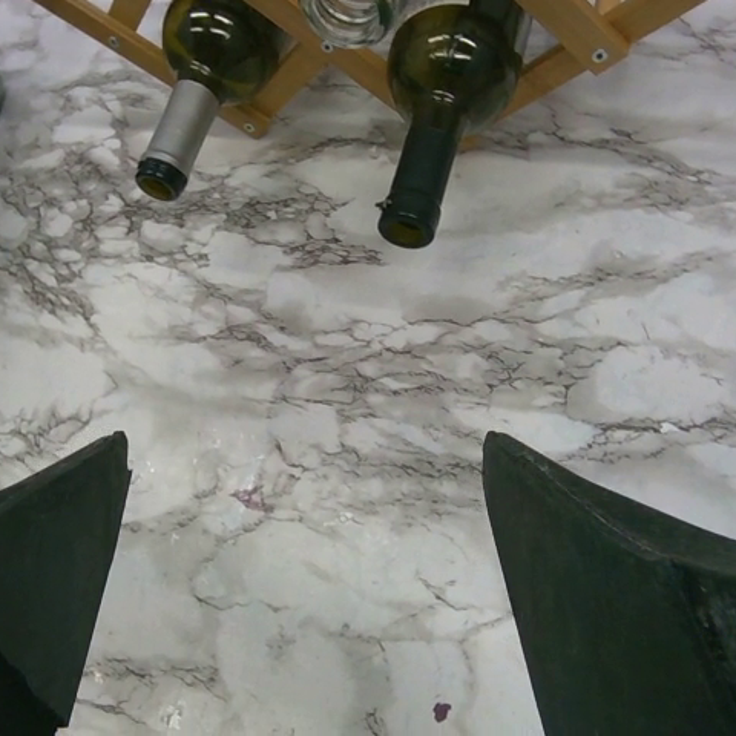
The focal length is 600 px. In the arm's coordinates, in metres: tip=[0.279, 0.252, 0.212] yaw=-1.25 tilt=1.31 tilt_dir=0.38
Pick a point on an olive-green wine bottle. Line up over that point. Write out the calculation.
Olive-green wine bottle: pixel (456, 54)
Where the gripper would land: (396, 557)
Gap right in the picture ≈ 0.059 m
Gap up in the picture ≈ 0.234 m
Picture right, in the arm's axes = (cos(yaw), sin(yaw)) = (cos(-1.25), sin(-1.25)) = (0.315, -0.949)
Picture up, in the arm's axes = (-sin(yaw), cos(yaw)) = (0.949, 0.315)
Move = gap right · picture right + gap up · picture up = 0.059 · (0.315, -0.949) + 0.234 · (0.949, 0.315) = (0.241, 0.018) m
Target = tip + move = (0.279, 0.252) + (0.241, 0.018) = (0.520, 0.270) m
Length of the move = √(0.241² + 0.018²) = 0.242 m
Already lined up (within 0.02 m)? 0.242 ≥ 0.02, so no
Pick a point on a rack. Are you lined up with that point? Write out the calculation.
Rack: pixel (595, 34)
Where the gripper would land: (396, 557)
Gap right in the picture ≈ 0.130 m
Gap up in the picture ≈ 0.238 m
Picture right, in the arm's axes = (cos(yaw), sin(yaw)) = (cos(-1.25), sin(-1.25)) = (0.315, -0.949)
Picture up, in the arm's axes = (-sin(yaw), cos(yaw)) = (0.949, 0.315)
Move = gap right · picture right + gap up · picture up = 0.130 · (0.315, -0.949) + 0.238 · (0.949, 0.315) = (0.267, -0.048) m
Target = tip + move = (0.279, 0.252) + (0.267, -0.048) = (0.546, 0.204) m
Length of the move = √(0.267² + (-0.048)²) = 0.271 m
Lined up (within 0.02 m)? 0.271 ≥ 0.02, so no
